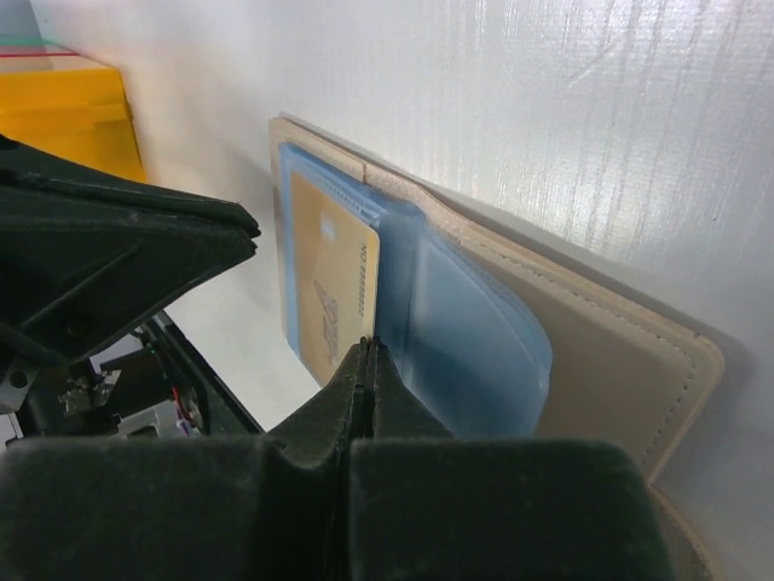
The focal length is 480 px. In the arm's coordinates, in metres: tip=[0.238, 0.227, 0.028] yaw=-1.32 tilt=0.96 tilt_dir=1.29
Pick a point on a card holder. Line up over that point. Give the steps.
Card holder: at (468, 345)
Spot straight below the gripper: (405, 340)
Offset right in the picture ~ 0.037 m
Offset up in the picture ~ 0.018 m
Picture right, in the arm's axes = (cos(yaw), sin(yaw)) = (cos(-1.32), sin(-1.32)) = (0.248, -0.969)
Picture up, in the arm's axes = (-sin(yaw), cos(yaw)) = (0.969, 0.248)
Move = offset right * picture right + offset up * picture up = 0.037 * (0.248, -0.969) + 0.018 * (0.969, 0.248) = (0.027, -0.031) m
Target = tip + move = (0.238, 0.227) + (0.027, -0.031) = (0.265, 0.196) m
Distance to move = sqrt(0.027**2 + (-0.031)**2) = 0.041 m
Lined up before moving (within 0.02 m)? 0.041 >= 0.02, so no
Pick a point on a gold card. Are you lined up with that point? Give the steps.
Gold card: at (336, 248)
Spot straight below the gripper: (405, 340)
Offset right in the picture ~ -0.014 m
Offset up in the picture ~ 0.031 m
Picture right, in the arm's axes = (cos(yaw), sin(yaw)) = (cos(-1.32), sin(-1.32)) = (0.248, -0.969)
Picture up, in the arm's axes = (-sin(yaw), cos(yaw)) = (0.969, 0.248)
Move = offset right * picture right + offset up * picture up = -0.014 * (0.248, -0.969) + 0.031 * (0.969, 0.248) = (0.027, 0.021) m
Target = tip + move = (0.238, 0.227) + (0.027, 0.021) = (0.265, 0.248) m
Distance to move = sqrt(0.027**2 + 0.021**2) = 0.034 m
Lined up (within 0.02 m)? 0.034 >= 0.02, so no
